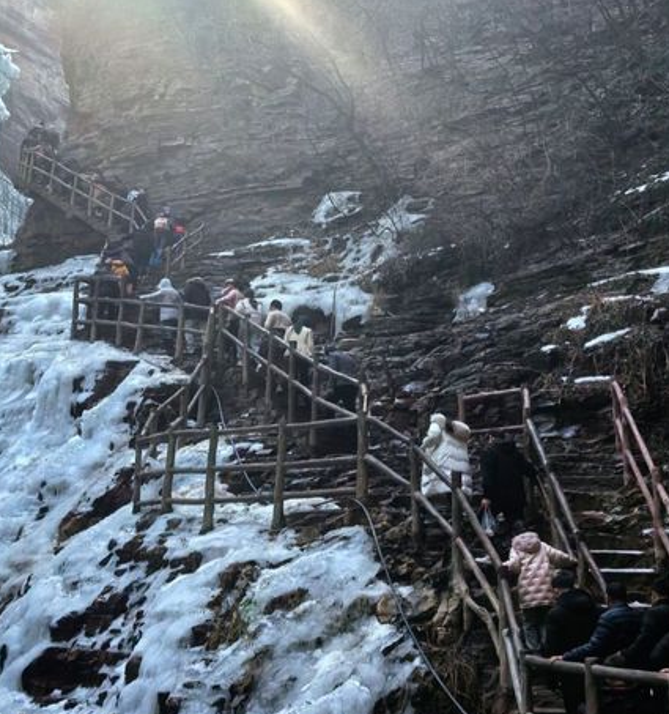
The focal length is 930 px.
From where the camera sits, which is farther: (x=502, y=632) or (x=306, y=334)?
(x=306, y=334)

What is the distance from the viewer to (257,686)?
7712 millimetres

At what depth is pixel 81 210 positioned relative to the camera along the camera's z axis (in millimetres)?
25325

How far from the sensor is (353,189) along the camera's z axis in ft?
74.7

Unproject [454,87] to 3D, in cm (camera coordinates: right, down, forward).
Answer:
(296, -664, 2268)

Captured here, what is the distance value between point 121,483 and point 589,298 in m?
6.71

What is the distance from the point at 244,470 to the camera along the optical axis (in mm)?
10722

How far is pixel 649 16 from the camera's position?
19290mm

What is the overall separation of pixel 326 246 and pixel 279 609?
43.9 feet

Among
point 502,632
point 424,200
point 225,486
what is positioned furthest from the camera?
point 424,200

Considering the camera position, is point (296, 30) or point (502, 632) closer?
point (502, 632)

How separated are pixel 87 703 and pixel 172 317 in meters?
9.37

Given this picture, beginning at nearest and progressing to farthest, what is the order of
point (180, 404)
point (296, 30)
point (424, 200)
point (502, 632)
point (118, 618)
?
point (502, 632) < point (118, 618) < point (180, 404) < point (424, 200) < point (296, 30)

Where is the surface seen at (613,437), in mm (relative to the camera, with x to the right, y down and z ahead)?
(3077, 887, 10105)

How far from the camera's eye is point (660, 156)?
1576 cm

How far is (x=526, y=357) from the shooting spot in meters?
12.1

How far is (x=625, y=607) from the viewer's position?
5.46 metres

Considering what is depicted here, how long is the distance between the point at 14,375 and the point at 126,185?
1142 centimetres

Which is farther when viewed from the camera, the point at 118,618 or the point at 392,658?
the point at 118,618

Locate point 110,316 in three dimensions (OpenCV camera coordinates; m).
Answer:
(-4.25, -0.79, 17.98)

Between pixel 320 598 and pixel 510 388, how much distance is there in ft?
14.0

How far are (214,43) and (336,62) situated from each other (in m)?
5.52

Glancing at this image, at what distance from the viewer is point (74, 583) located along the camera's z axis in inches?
412
